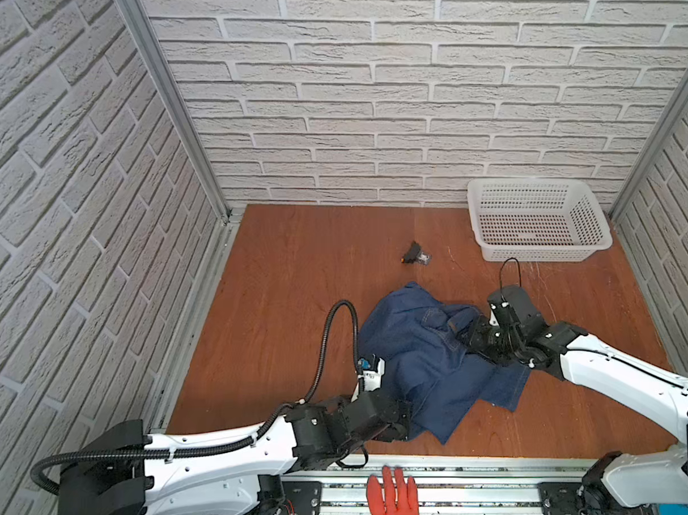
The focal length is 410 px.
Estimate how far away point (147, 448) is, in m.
0.454
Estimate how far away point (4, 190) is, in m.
0.561
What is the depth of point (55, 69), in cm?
64.3
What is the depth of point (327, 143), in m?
1.103
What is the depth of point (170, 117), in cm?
99.3
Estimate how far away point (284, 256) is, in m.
1.139
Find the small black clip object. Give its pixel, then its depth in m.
(413, 254), 1.119 m
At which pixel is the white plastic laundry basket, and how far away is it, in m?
(555, 220), 1.233 m
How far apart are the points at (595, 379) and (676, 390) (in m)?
0.103
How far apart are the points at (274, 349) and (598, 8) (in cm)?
101.9
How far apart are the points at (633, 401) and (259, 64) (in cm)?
96.9
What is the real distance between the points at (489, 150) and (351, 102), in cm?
39.3
